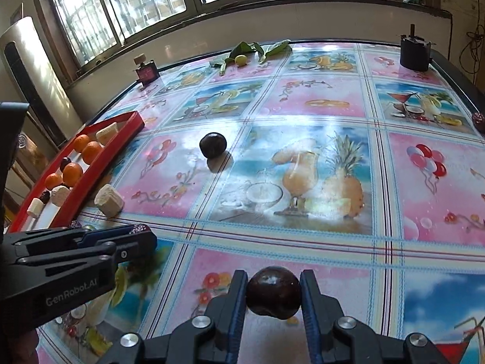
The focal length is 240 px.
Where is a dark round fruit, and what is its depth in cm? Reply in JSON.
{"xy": [274, 296], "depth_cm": 10.1}
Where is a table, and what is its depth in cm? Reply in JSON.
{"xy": [450, 195], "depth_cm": 15.4}
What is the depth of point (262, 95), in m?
0.30
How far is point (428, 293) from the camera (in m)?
0.12
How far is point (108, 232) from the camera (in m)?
0.15
